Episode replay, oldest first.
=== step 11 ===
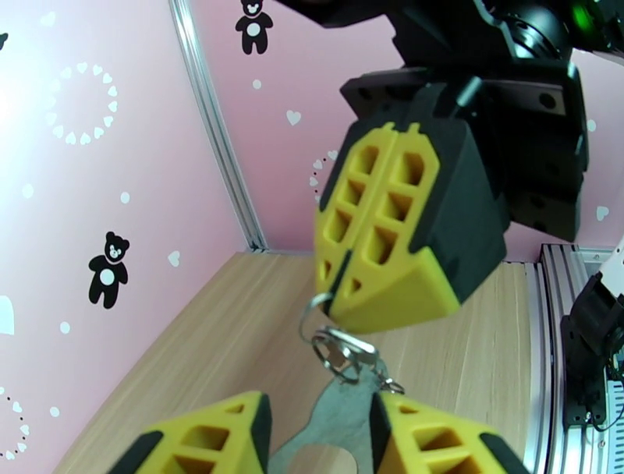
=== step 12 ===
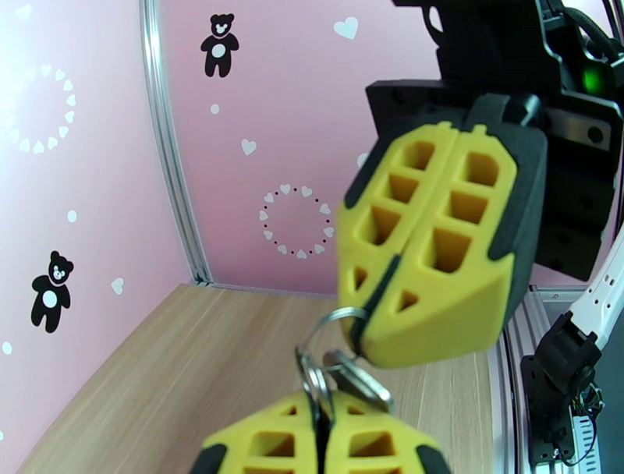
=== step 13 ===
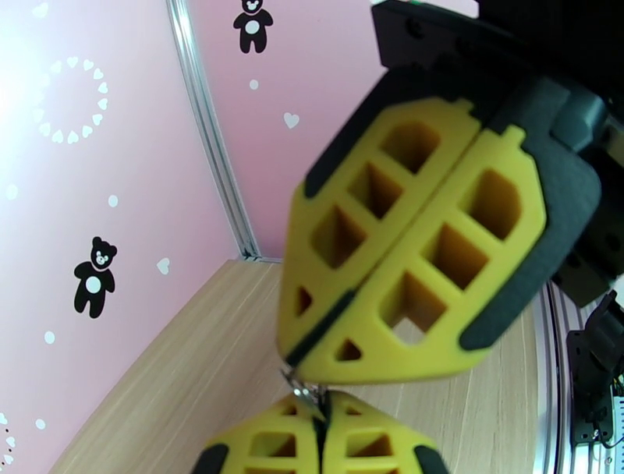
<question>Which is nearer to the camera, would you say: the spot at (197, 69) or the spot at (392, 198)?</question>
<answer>spot at (392, 198)</answer>
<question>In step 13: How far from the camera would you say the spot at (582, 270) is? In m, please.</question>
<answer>0.074</answer>
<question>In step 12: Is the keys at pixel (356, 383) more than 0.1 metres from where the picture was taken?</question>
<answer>no</answer>
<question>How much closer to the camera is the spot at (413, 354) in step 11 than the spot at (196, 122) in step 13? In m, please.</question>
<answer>0.256</answer>
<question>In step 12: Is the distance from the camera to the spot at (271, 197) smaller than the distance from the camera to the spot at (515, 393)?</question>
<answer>no</answer>
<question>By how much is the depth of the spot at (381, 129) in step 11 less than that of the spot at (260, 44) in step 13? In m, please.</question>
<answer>0.472</answer>
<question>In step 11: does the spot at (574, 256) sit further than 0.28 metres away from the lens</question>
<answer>yes</answer>
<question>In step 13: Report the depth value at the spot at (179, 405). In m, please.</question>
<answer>0.446</answer>
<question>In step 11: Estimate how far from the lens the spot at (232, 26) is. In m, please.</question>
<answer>0.595</answer>
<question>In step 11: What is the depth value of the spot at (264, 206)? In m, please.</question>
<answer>0.853</answer>
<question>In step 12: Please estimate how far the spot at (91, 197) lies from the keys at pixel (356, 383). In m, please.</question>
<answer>0.653</answer>
